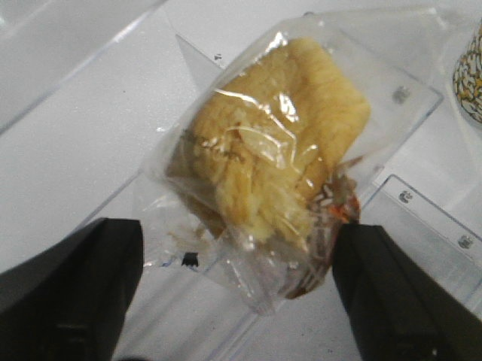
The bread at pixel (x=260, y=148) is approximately 2.0 in in width.
